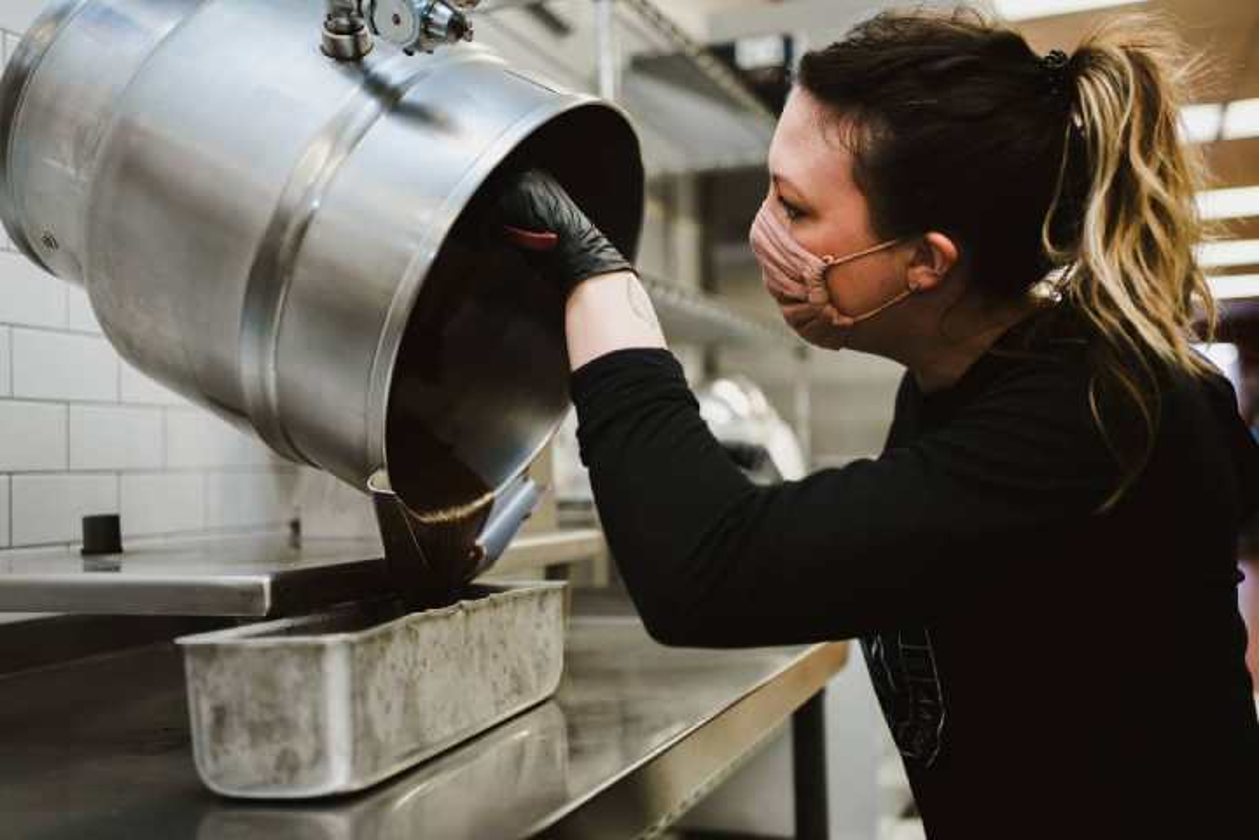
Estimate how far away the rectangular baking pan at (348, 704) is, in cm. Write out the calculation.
Opposite edges: (189, 726), (564, 663)
Real size ≈ 28.5 cm
Apparent size = √((564 - 189)² + (726 - 663)²) = 380 px
Focal length ≈ 1160 px
Depth = focal length × real size / apparent size = 1160 × 28.5 / 380 = 87.0 cm
